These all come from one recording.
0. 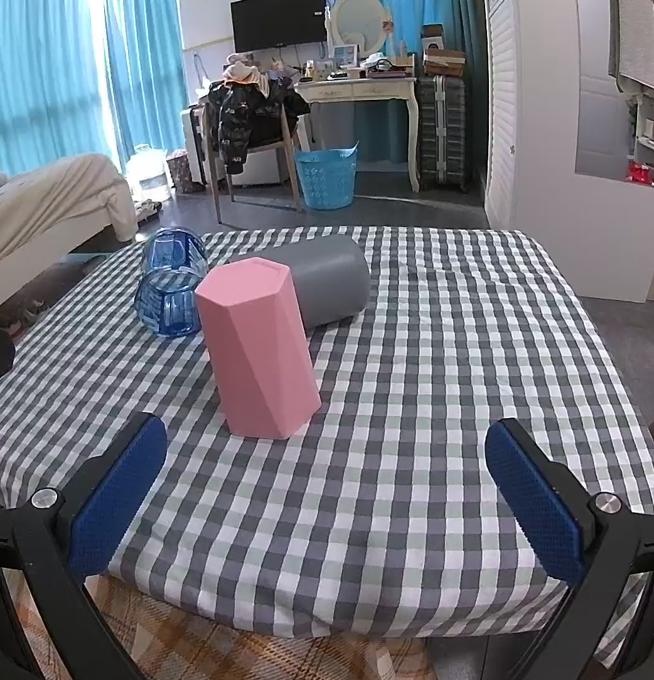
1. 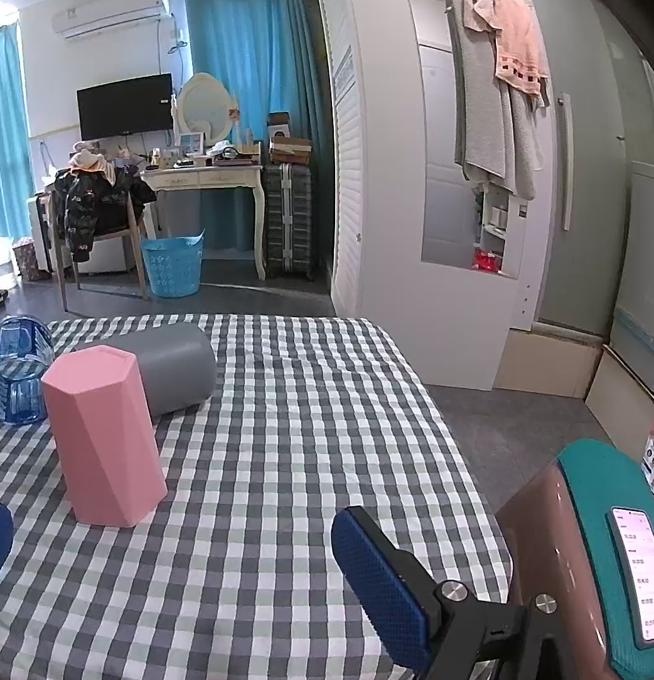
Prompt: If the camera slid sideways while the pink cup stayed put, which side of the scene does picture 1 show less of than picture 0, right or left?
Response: left

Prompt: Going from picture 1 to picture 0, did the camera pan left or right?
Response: left

